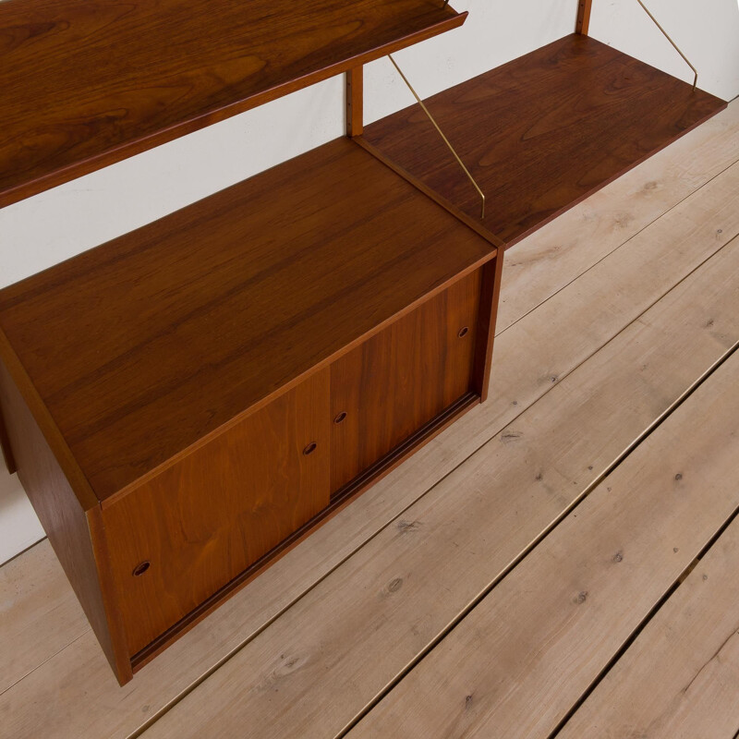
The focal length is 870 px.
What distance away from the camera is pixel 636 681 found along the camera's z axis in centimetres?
168

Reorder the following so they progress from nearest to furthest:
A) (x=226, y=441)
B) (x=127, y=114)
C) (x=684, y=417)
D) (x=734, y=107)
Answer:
(x=127, y=114) → (x=226, y=441) → (x=684, y=417) → (x=734, y=107)

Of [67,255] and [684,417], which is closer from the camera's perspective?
[67,255]

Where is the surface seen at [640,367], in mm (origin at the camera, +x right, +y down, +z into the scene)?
(702, -6, 2266)

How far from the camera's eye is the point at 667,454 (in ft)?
6.78

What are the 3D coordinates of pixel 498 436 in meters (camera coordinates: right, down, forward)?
(0.31, 0.16, 2.09)

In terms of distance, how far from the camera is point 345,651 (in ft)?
5.62

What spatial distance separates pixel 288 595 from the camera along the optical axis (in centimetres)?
180

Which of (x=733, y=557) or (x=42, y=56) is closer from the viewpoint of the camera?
(x=42, y=56)

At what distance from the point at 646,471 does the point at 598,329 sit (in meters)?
0.48

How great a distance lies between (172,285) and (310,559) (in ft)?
2.27

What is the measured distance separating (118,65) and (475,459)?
1.20m

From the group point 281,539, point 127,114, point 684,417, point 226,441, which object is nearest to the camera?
point 127,114

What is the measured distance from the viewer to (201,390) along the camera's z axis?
4.40 ft

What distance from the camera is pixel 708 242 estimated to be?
2.63 m

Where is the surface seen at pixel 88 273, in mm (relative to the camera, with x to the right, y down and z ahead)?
(-482, -164, 1500)

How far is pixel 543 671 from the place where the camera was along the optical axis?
1.69 metres

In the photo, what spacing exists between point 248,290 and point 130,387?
0.89ft

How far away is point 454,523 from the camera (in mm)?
1922

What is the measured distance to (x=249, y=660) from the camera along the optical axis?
1700 mm

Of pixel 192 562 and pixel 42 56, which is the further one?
pixel 192 562

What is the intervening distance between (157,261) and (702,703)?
4.26 ft

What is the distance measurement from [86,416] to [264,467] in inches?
13.8
